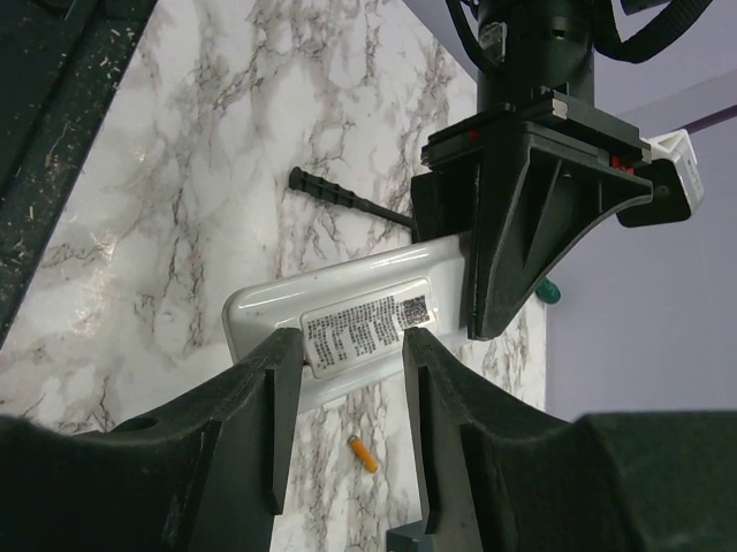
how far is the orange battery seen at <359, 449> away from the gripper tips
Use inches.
12.7 in.
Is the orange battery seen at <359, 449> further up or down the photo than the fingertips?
Down.
